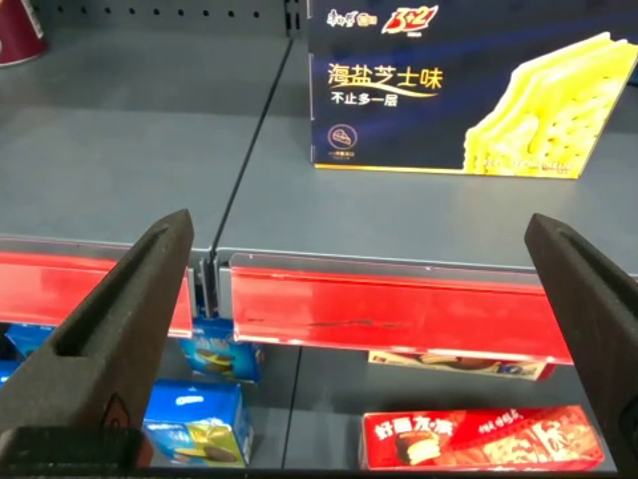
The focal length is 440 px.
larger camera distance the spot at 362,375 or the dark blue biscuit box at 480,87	The spot at 362,375.
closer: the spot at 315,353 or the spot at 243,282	The spot at 243,282.
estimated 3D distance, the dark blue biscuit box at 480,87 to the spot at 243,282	16 centimeters.
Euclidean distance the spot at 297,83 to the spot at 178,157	13 centimeters.
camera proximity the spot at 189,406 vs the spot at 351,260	The spot at 351,260.
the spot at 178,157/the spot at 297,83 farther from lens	The spot at 297,83.
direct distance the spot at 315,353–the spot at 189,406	22 centimeters.
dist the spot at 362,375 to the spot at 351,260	44 centimeters.
